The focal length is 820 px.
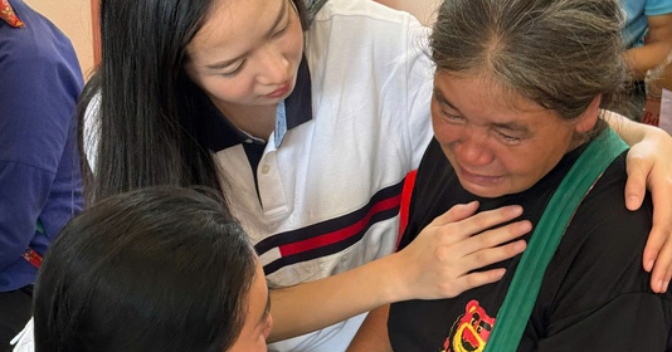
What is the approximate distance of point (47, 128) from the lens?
5.09ft

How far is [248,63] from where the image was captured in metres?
0.99

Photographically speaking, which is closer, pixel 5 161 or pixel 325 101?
pixel 325 101

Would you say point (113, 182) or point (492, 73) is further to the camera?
point (113, 182)

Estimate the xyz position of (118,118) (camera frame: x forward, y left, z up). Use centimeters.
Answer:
(108, 28, 8)

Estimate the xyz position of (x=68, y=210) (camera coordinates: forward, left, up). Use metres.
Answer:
(1.69, 0.55, -0.07)

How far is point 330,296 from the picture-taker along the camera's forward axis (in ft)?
3.63

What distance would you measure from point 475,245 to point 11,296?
1.06 meters

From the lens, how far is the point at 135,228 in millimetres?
805

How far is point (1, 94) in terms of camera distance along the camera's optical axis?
4.97 ft

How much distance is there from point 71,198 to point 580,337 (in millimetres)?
1196

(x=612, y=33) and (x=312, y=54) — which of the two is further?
(x=312, y=54)

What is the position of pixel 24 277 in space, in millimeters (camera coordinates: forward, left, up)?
(1628, 615, -200)

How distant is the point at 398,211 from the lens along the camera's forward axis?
4.01 ft

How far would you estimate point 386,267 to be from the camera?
104 cm

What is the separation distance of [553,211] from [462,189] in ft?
0.63

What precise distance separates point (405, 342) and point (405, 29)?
436 mm

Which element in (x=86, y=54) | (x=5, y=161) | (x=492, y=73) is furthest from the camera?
(x=86, y=54)

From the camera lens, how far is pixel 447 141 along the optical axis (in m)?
0.87

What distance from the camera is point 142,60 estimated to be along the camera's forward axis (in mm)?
1019

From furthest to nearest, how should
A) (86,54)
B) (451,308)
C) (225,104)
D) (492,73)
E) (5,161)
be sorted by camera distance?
(86,54) → (5,161) → (225,104) → (451,308) → (492,73)

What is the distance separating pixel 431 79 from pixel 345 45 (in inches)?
5.2

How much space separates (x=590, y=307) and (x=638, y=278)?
53mm
